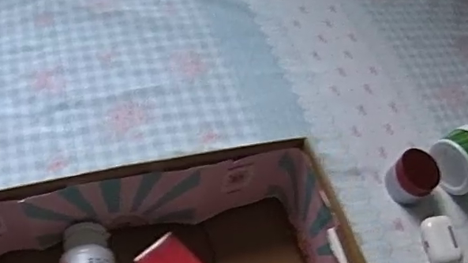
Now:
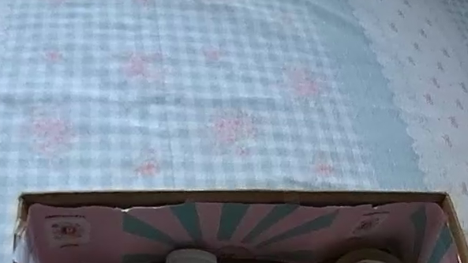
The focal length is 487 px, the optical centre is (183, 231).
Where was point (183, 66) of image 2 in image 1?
[81, 73]
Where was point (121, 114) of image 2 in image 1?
[32, 124]
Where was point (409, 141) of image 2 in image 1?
[295, 98]
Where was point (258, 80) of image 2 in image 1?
[147, 71]
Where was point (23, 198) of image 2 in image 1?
out of view
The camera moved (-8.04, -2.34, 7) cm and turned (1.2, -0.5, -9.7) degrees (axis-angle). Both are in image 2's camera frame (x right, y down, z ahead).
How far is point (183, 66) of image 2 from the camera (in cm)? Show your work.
In image 1: (81, 73)
Lens distortion: too large to triangulate
Estimated depth ≈ 45.8 cm
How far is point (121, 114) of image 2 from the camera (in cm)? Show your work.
In image 1: (32, 124)
Lens distortion: too large to triangulate
Estimated depth ≈ 42.4 cm
